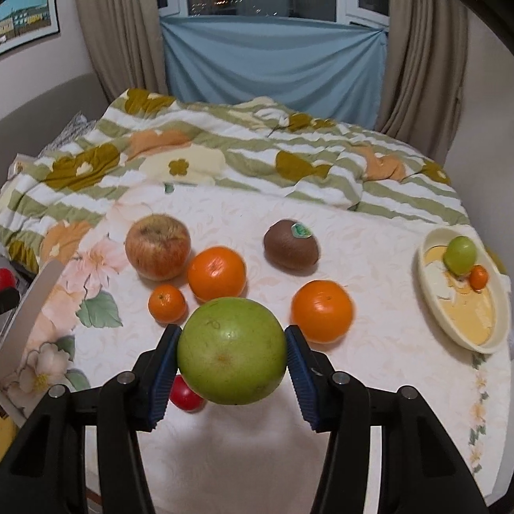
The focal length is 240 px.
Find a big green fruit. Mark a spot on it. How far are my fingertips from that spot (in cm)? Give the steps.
Where the fingertips would meet: pixel (233, 337), depth ≈ 12.9 cm
Big green fruit: pixel (231, 343), depth ≈ 9.1 cm
Ahead = object depth - fingertip depth = 9.1 - 12.9 = -3.8 cm
Right of the fingertips ≈ -0.1 cm
Down from the fingertips ≈ -0.9 cm
Straight-line distance = √(ahead² + right² + down²) = √((-3.8)² + (-0.1)² + (-0.9)²) = 3.9 cm
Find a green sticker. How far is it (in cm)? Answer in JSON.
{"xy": [300, 231], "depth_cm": 24.5}
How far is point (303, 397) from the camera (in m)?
0.078
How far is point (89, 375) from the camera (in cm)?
20.2
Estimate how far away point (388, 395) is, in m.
0.065
